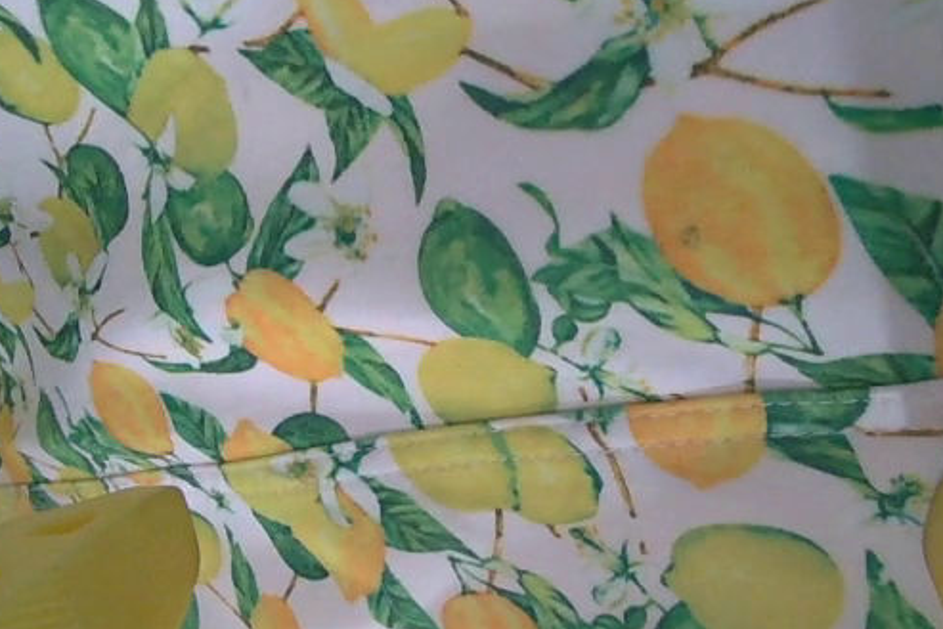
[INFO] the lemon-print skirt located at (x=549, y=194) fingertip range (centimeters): 4.1
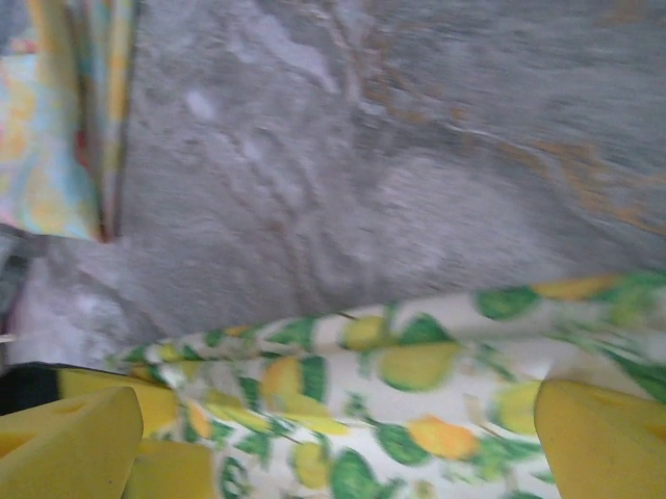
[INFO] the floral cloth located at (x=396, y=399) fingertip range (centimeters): 2.8
